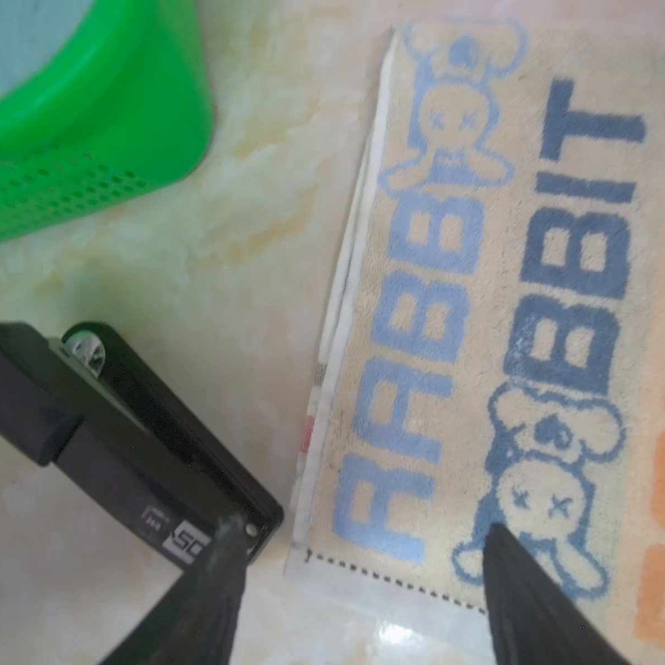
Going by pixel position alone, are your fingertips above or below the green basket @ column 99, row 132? below
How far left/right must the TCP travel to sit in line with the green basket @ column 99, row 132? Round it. left by 10cm
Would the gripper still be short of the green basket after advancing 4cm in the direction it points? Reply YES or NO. YES
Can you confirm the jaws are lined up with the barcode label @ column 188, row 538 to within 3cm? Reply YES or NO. NO
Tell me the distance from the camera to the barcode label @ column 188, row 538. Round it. 15cm
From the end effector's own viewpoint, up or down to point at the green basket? up
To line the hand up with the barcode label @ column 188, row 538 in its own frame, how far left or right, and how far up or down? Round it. left by 7cm and down by 5cm
